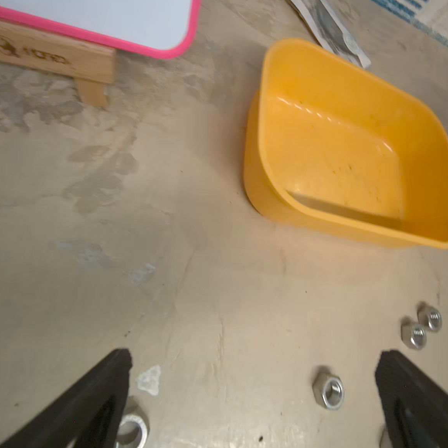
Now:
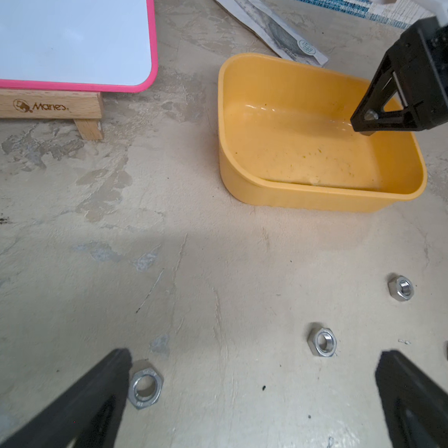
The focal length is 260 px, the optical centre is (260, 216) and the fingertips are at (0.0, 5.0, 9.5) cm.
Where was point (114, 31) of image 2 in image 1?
out of view
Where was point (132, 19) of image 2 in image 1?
out of view
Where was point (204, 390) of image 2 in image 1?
[194, 438]
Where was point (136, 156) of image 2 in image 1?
[146, 137]
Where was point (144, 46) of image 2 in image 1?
[179, 3]
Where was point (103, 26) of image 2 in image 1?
out of view
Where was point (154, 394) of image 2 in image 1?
[136, 443]
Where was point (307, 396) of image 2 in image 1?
out of view
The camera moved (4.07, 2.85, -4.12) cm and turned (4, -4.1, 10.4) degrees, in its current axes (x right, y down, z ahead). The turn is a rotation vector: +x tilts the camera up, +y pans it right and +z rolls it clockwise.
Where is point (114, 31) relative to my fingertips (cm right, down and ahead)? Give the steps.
In image 1: out of view, so can't triangulate
Estimated depth ≈ 21.2 cm
Right of the camera ≈ -12.0 cm
Down from the camera ≈ -14.1 cm
Offset = (right, down, depth) - fingertips = (-12.0, -14.1, 21.2) - (0.0, 5.0, 9.5) = (-12.0, -19.1, 11.7) cm
Between the fingers? no
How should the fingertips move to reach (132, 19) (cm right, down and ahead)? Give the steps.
In image 1: out of view, so can't triangulate
Estimated depth ≈ 21.1 cm
Right of the camera ≈ -10.4 cm
Down from the camera ≈ -15.1 cm
Offset = (right, down, depth) - fingertips = (-10.4, -15.1, 21.1) - (0.0, 5.0, 9.5) = (-10.4, -20.1, 11.6) cm
Between the fingers? no
